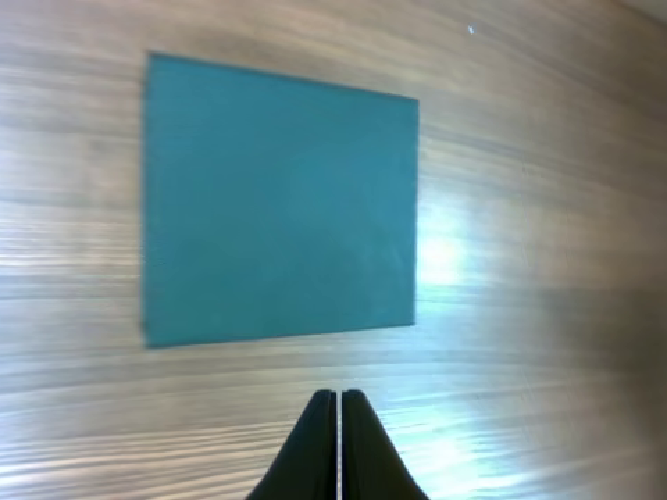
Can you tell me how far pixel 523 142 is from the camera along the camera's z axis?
52.0cm

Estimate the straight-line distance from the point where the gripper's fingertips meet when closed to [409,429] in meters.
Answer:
0.401

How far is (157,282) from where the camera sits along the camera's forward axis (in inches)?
11.01

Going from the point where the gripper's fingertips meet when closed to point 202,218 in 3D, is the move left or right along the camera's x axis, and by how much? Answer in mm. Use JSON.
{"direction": "left", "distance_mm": 85}

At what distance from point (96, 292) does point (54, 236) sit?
0.161 feet

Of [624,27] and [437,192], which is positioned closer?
[437,192]

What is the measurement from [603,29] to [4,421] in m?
0.761

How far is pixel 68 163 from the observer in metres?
0.330

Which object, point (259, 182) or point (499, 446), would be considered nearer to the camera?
point (259, 182)

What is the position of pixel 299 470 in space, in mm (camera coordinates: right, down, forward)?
(-5, 30, 62)

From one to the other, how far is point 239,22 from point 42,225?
8.81 inches

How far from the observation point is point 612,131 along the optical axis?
0.590 meters

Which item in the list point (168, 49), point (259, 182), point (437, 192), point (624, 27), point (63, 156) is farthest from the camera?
point (624, 27)

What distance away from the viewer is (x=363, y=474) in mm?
61

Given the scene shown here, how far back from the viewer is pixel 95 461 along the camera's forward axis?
0.340 m

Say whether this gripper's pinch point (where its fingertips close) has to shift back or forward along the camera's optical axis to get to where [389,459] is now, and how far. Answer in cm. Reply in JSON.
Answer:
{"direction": "back", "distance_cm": 3.1}

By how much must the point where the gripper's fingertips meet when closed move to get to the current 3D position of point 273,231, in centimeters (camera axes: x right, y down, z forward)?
(-4.2, -4.7, 21.4)

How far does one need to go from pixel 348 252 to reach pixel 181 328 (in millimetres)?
126

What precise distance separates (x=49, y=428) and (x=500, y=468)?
45.9 cm

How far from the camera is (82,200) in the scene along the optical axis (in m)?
0.334

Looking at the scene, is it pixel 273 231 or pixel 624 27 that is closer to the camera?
pixel 273 231

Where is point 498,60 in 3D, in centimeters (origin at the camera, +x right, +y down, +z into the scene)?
(18.6, -21.4, 50.2)

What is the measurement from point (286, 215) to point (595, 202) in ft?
1.507

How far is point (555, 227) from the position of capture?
0.545 metres

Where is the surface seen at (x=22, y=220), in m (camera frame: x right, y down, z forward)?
(-0.218, -0.021, 0.319)

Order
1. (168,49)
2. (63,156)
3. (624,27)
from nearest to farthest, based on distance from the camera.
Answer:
(63,156) → (168,49) → (624,27)

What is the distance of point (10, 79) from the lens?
12.39 inches
